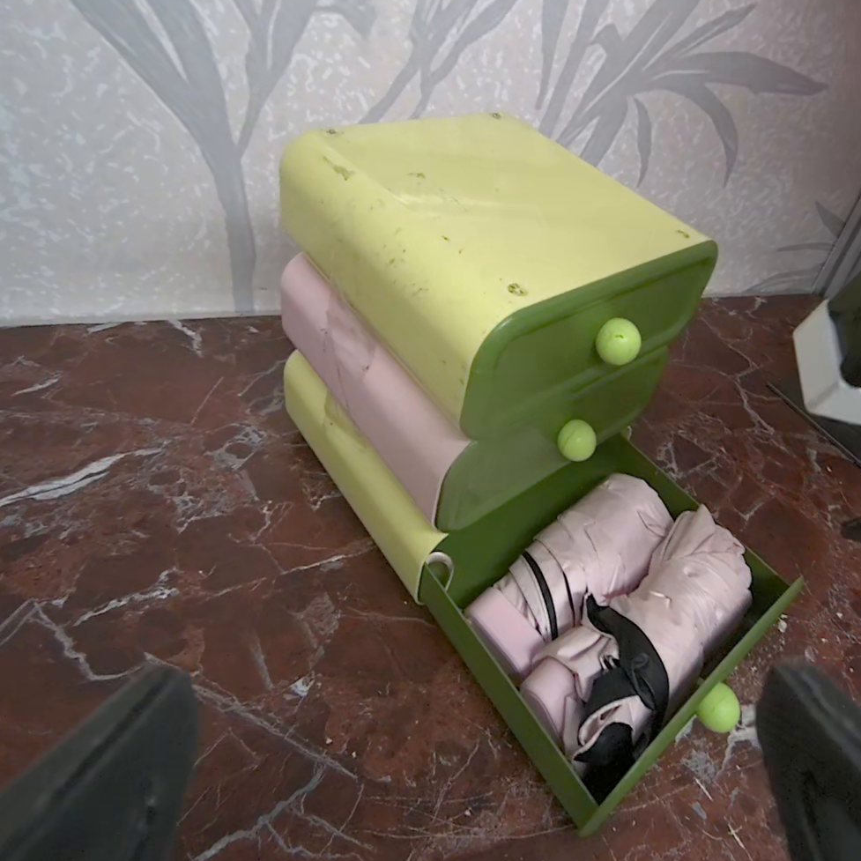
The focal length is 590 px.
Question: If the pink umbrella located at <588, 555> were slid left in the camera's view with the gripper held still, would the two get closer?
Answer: yes

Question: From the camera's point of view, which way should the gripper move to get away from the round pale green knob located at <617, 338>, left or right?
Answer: left

